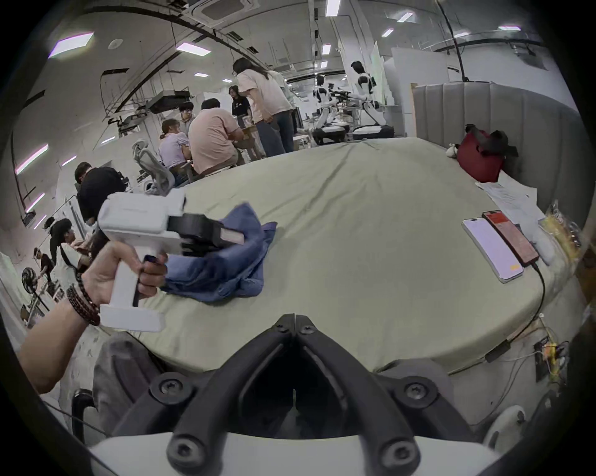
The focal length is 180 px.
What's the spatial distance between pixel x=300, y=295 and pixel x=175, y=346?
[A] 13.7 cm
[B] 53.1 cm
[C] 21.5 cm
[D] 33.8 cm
[C]
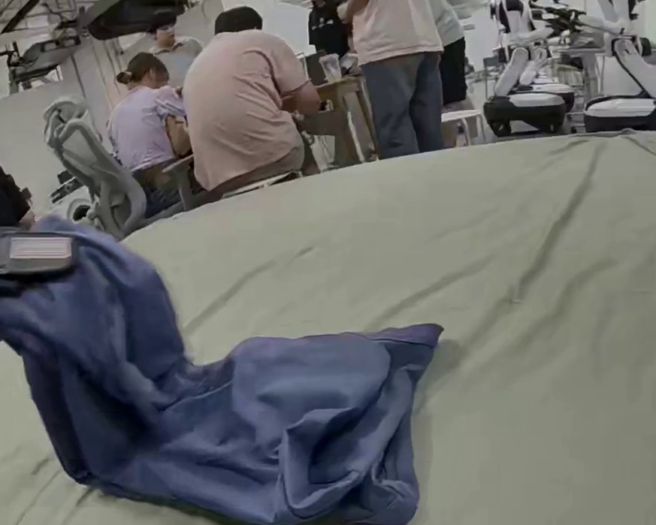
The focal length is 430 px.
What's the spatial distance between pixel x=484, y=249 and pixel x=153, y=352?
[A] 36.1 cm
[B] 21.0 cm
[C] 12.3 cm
[A]
